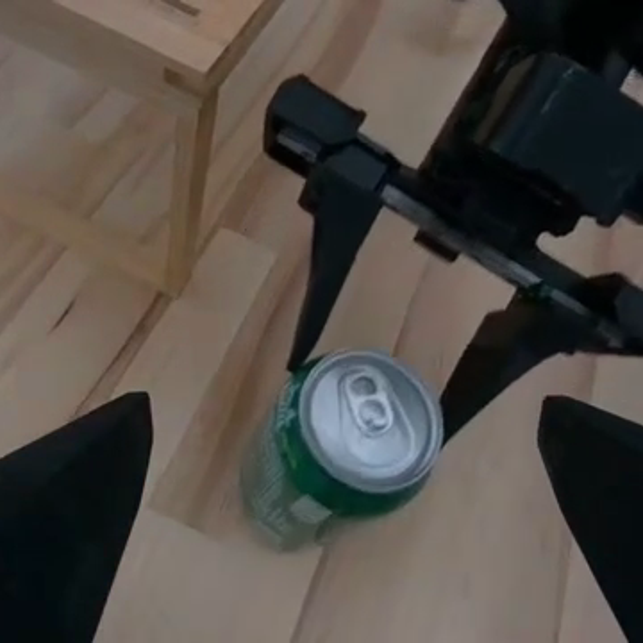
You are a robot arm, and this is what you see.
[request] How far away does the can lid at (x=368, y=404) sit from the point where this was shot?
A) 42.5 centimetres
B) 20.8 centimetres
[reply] B
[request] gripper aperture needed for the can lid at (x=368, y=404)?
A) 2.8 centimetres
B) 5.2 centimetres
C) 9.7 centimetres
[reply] B
